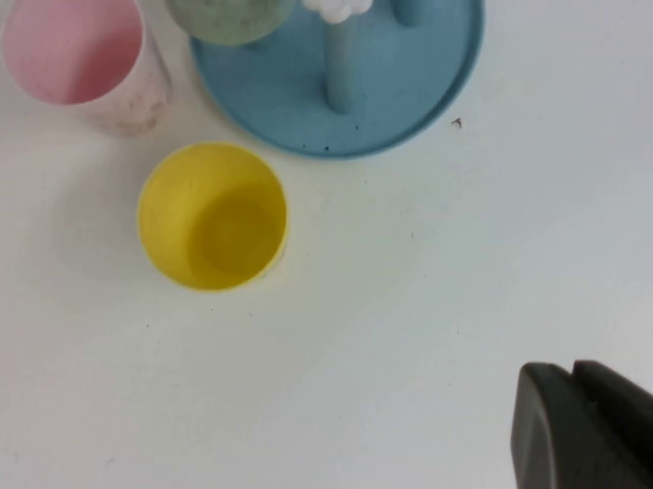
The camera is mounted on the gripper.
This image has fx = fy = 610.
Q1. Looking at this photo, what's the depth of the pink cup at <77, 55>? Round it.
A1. The camera is 38 centimeters from the pink cup at <77, 55>.

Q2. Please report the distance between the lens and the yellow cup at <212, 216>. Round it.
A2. About 39 centimeters.

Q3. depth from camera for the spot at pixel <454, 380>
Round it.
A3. Maybe 38 centimeters.

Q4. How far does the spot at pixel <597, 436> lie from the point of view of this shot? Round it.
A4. Somewhere near 8 centimeters.

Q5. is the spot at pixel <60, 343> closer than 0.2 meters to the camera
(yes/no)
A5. No

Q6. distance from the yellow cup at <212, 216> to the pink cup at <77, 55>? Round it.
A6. 13 centimeters

